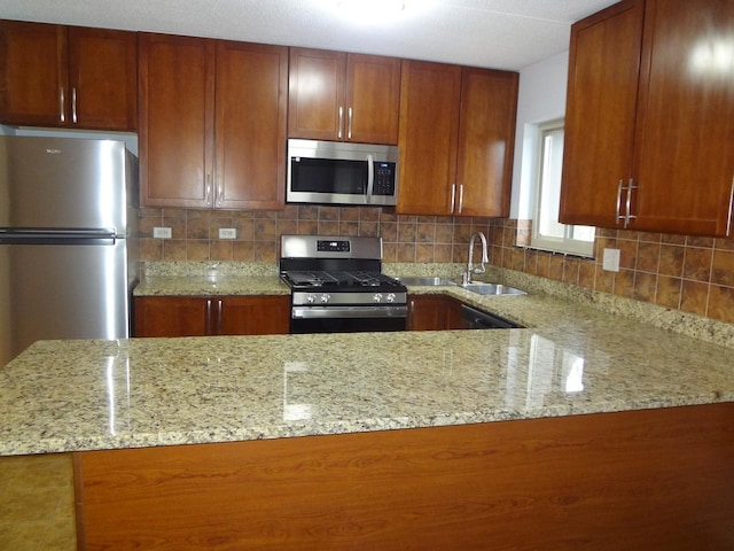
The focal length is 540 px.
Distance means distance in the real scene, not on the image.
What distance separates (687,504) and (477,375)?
0.72 m

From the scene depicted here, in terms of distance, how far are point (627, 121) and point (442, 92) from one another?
1556mm

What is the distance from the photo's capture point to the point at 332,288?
10.5 ft

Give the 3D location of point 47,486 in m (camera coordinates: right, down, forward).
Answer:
(-1.54, 1.01, 2.59)

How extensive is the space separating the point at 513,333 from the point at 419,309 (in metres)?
1.30

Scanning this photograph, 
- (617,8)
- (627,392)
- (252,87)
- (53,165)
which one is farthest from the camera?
(252,87)

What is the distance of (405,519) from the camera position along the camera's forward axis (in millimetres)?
1319

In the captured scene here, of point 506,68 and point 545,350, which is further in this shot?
point 506,68

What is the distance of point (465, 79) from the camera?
3484 mm

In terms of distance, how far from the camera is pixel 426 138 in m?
3.47

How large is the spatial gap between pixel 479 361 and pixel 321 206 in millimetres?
2129

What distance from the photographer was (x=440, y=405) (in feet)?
4.23

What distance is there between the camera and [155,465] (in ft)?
3.79

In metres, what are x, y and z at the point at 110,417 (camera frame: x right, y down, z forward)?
(-0.55, 0.30, 1.16)

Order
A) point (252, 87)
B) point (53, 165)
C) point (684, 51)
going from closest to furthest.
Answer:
point (684, 51) < point (53, 165) < point (252, 87)

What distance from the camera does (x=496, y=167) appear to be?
3611 millimetres

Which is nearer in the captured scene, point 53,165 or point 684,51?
point 684,51

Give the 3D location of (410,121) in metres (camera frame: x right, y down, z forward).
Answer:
(0.27, -0.98, 3.43)

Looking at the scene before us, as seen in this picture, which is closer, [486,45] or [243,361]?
[243,361]

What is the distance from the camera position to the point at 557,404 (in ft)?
4.40

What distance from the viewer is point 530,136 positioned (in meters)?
3.54

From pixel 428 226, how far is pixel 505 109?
95 cm

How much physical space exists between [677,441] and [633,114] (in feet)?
4.05
